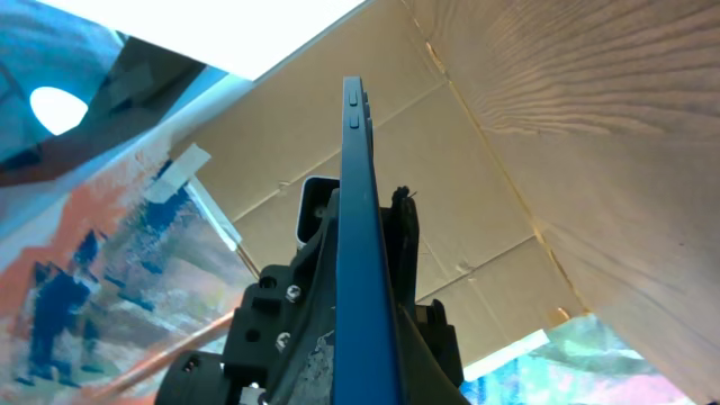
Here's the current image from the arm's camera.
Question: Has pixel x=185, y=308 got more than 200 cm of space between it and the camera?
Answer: No

